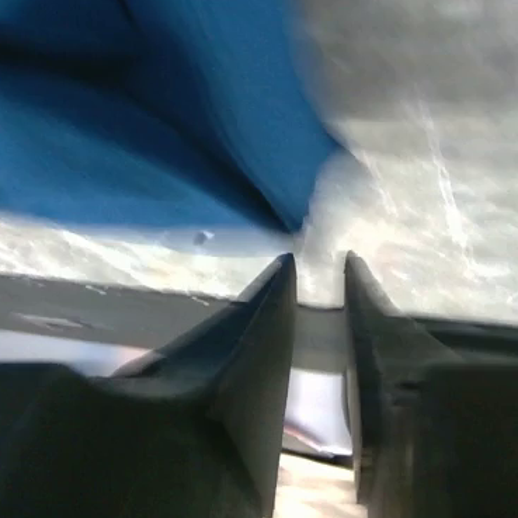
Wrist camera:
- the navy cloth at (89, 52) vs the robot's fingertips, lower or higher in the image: higher
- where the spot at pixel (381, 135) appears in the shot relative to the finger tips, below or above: above
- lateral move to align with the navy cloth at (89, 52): 68 mm left
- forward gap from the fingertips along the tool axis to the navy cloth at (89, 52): 53 mm
